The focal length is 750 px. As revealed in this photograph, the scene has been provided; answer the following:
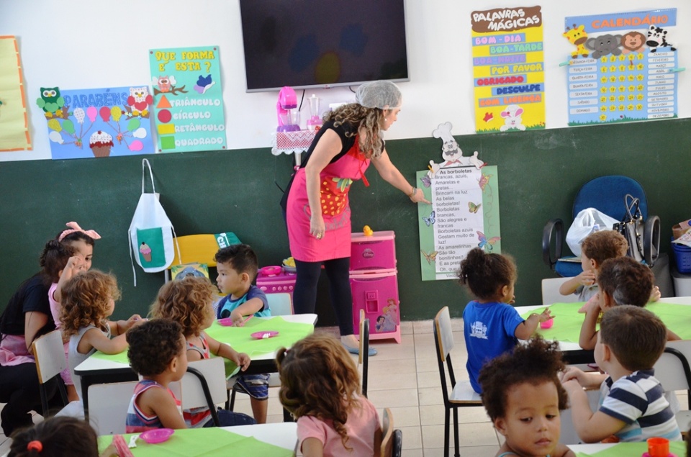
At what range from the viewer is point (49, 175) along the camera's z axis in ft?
16.9

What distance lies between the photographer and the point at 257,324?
317 cm

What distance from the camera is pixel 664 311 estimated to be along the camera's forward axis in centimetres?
287

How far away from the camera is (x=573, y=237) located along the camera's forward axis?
187 inches

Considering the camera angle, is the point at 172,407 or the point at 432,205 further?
the point at 432,205

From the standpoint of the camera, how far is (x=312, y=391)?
6.35 ft

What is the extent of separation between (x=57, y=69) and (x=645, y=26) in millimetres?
3891

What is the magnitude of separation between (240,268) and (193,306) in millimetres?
625

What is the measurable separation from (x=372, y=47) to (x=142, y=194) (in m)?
1.82

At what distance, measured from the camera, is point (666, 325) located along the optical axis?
8.84 ft

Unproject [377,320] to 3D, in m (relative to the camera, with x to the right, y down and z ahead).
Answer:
(0.21, 0.60, 4.90)

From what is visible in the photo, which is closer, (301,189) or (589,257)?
(589,257)

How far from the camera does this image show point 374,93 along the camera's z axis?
4.25 meters

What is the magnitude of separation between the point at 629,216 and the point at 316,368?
3370mm

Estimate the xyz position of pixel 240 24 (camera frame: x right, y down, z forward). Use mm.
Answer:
(-690, -1348, 4945)

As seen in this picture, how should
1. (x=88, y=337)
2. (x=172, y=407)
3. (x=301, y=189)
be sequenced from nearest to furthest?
1. (x=172, y=407)
2. (x=88, y=337)
3. (x=301, y=189)

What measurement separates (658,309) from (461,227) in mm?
2277

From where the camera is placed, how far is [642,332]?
1.94 metres

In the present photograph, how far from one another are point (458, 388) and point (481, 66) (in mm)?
2676

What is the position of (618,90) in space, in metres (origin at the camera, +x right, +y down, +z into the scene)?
(1.78, -0.90, 4.89)

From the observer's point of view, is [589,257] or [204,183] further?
[204,183]

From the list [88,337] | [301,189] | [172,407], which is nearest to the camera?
[172,407]

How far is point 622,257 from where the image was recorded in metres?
2.76
